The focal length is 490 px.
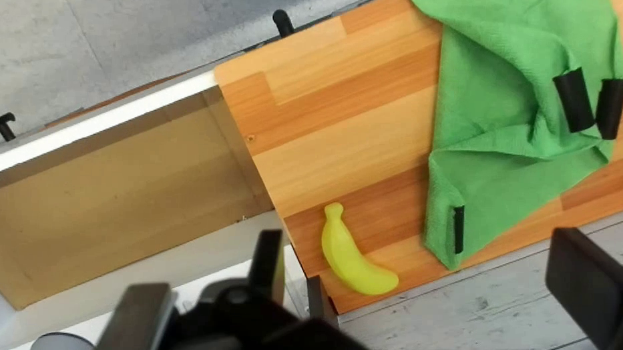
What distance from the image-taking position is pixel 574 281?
0.459 ft

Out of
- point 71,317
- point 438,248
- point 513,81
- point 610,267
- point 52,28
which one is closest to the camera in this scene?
point 610,267

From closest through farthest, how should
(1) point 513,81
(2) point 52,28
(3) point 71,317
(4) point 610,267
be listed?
(4) point 610,267
(1) point 513,81
(3) point 71,317
(2) point 52,28

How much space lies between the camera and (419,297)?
41.0cm

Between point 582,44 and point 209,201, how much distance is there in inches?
14.29

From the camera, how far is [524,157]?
36.6cm

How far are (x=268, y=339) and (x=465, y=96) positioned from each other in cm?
30.9

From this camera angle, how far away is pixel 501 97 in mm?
358

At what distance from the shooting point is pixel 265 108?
1.261 ft

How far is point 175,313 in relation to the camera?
111 millimetres

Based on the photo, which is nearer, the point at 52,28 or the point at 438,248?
the point at 438,248

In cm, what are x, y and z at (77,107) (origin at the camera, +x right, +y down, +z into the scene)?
(-45.2, -13.0, 97.9)

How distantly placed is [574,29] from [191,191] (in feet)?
1.213

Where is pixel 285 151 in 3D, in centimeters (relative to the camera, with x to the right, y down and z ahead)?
(-2.1, -1.9, 39.4)

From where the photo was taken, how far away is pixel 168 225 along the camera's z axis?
0.519 meters

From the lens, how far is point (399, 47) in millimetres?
364

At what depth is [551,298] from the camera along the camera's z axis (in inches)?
13.76

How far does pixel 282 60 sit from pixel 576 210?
26.8cm

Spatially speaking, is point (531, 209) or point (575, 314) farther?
point (531, 209)

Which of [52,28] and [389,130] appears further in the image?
[52,28]

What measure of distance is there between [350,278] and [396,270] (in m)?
0.046

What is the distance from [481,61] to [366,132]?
0.327ft

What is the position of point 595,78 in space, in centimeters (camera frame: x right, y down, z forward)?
(21.0, -7.2, 35.5)
